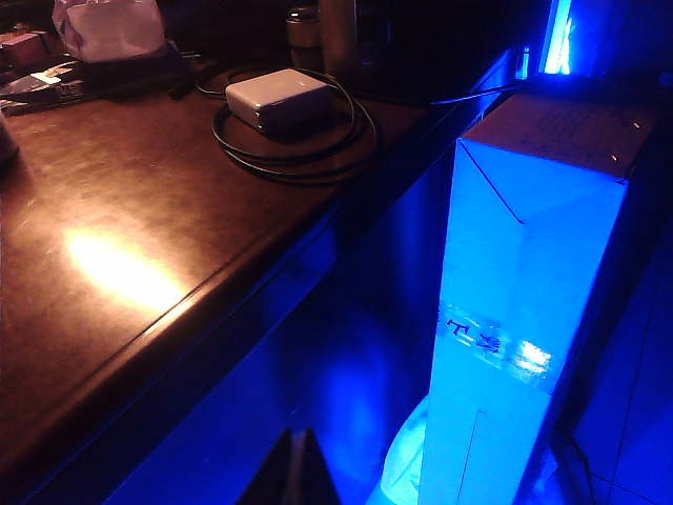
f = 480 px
Query: Of the two, pixel 570,66 and pixel 620,400, which one is farther back?
Result: Pixel 620,400.
Query: how far away is pixel 219,240 from the camera in this shot
Result: 0.319 m.
Query: dist pixel 113,282 to pixel 570,66?
Result: 0.626 m.
Query: What depth does the camera see pixel 119,323 at?
Result: 0.262 m.
Query: Is pixel 639,407 at a shallower depth than pixel 113,282?
Result: No.
